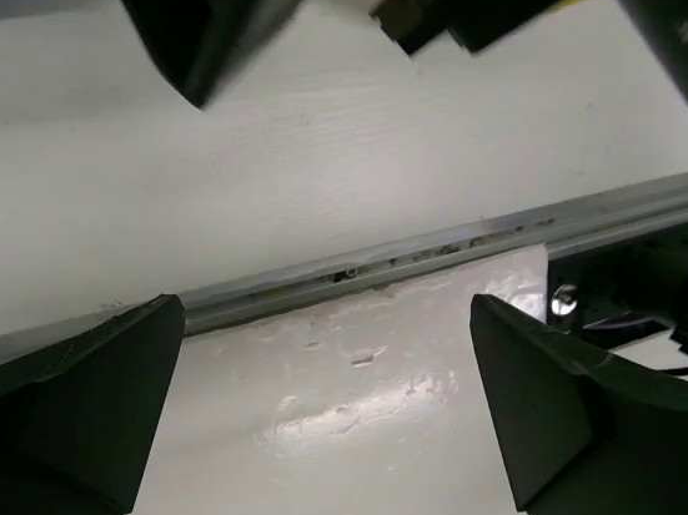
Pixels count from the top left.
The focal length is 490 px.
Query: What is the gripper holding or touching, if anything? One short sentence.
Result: The gripper doesn't appear to be holding anything.
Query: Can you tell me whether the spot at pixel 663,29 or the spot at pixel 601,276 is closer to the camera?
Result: The spot at pixel 663,29.
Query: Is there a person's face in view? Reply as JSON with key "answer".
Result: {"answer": "no"}
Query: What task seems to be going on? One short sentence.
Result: The task isn't clear, but the gripper is open over a white surface with a grey metal track.
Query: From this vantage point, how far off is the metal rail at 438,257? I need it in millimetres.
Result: ~380 mm.
